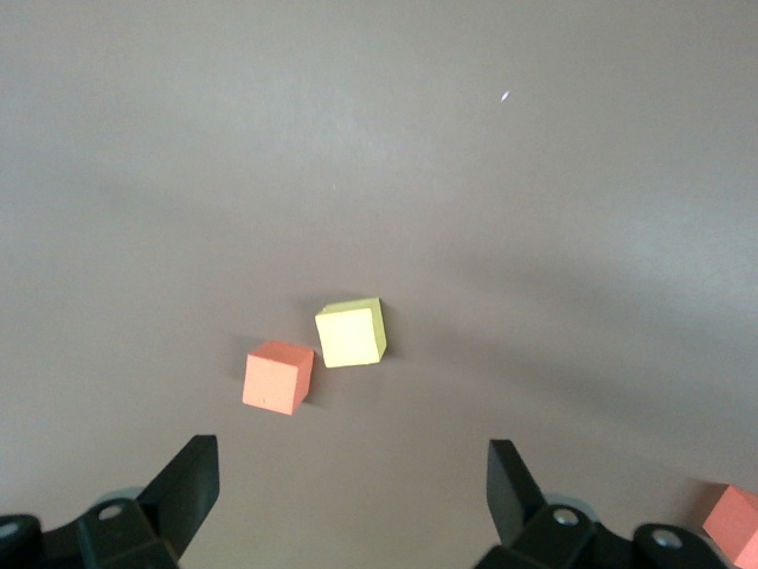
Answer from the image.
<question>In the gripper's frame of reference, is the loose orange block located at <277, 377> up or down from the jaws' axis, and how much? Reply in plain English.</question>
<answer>The TCP, moving up or down in the tool frame to center on the loose orange block located at <277, 377>, needs to go 6.7 cm down.</answer>
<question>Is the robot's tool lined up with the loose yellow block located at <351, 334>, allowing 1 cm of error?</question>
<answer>no</answer>
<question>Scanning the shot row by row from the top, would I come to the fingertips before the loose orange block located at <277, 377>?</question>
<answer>No.</answer>
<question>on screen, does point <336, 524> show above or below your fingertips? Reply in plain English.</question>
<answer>Point <336, 524> appears below the fingertips in the picture.</answer>
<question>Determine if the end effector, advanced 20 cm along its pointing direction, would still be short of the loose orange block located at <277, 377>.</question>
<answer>yes</answer>
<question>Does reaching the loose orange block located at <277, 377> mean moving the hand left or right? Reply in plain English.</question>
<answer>In the photo, the loose orange block located at <277, 377> is found to the left of the gripper.</answer>
